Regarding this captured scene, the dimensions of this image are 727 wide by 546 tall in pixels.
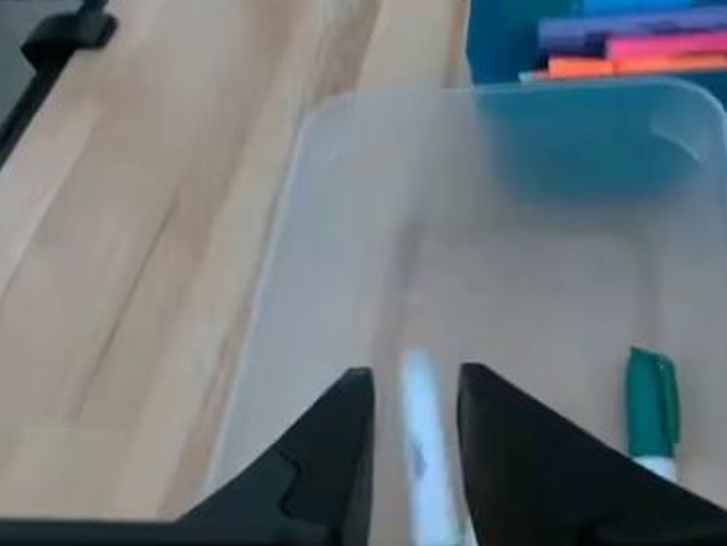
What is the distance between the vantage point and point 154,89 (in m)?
0.343

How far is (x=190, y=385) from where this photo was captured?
0.240 m

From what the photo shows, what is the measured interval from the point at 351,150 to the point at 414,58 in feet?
0.353

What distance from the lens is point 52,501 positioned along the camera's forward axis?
0.226 meters

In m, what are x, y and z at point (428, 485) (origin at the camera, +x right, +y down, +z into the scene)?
(0.020, 0.066, 0.198)

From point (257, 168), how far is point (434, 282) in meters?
0.106

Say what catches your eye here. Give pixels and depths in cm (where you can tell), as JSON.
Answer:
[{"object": "clear bin", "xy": [308, 219]}, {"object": "white green-capped marker", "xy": [422, 424], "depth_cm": 21.0}]

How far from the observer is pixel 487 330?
0.228 meters

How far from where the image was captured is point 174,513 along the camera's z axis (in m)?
0.214

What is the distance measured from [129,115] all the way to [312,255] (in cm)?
15.2

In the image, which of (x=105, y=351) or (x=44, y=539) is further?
(x=105, y=351)

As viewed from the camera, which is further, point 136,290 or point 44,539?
point 136,290

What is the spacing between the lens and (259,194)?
0.940 ft

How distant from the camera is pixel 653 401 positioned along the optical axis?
195 millimetres

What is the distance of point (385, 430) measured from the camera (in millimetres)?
215

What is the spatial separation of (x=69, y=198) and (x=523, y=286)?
220 millimetres

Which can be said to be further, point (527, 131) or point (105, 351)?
point (105, 351)

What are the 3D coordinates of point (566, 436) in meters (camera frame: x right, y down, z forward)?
(0.024, 0.020, 0.077)
